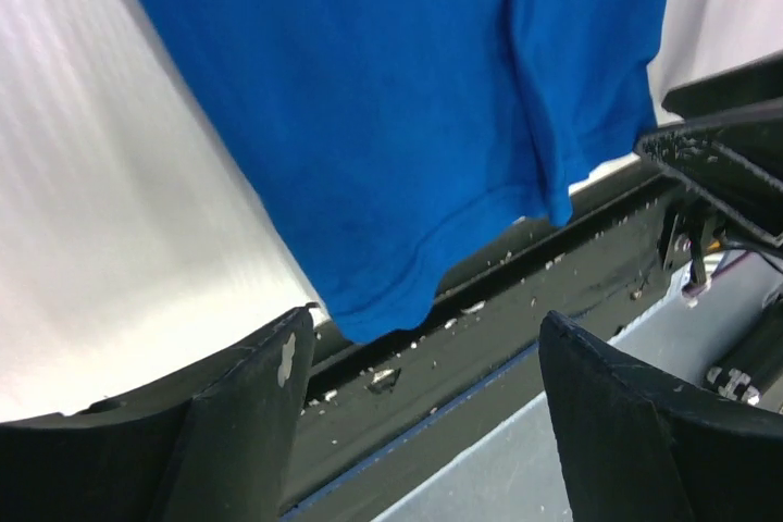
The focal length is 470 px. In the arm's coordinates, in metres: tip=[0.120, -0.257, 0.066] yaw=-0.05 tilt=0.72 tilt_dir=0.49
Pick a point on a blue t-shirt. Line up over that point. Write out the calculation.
Blue t-shirt: pixel (415, 116)
Going straight down, the gripper lands at: (350, 263)
Error right in the image ≈ 0.036 m
Error up in the image ≈ 0.049 m
Image right, in the arm's axes = (cos(yaw), sin(yaw)) = (cos(-0.05), sin(-0.05)) = (0.999, -0.050)
Image up, in the arm's axes = (-sin(yaw), cos(yaw)) = (0.050, 0.999)
Move = error right × image right + error up × image up = 0.036 × (0.999, -0.050) + 0.049 × (0.050, 0.999) = (0.038, 0.047) m
Goal = tip + move = (0.120, -0.257) + (0.038, 0.047) = (0.158, -0.210) m
Distance to move = √(0.038² + 0.047²) = 0.060 m
Already lined up (within 0.02 m)? 0.060 ≥ 0.02, so no
